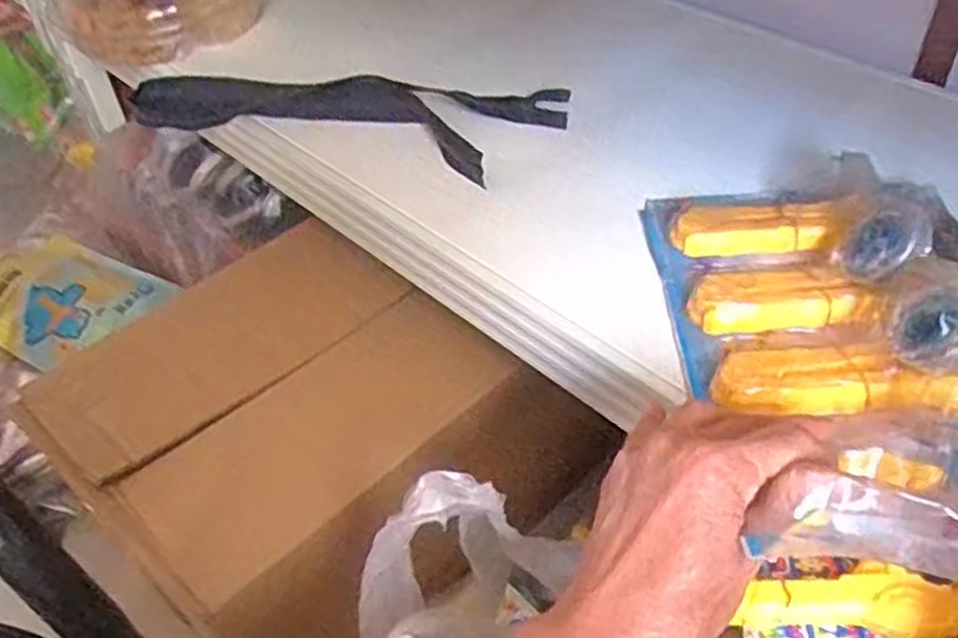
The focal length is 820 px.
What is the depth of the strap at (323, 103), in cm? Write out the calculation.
Endpoints: (129, 97), (565, 129)
Actual span ≈ 33.8 cm
Span in pixels = sqrt((565 - 129)^2 + (129 - 97)^2) = 437 px
Distance = focal length * actual span / span in pixels = 820 * 33.8 / 437 = 63.4 cm
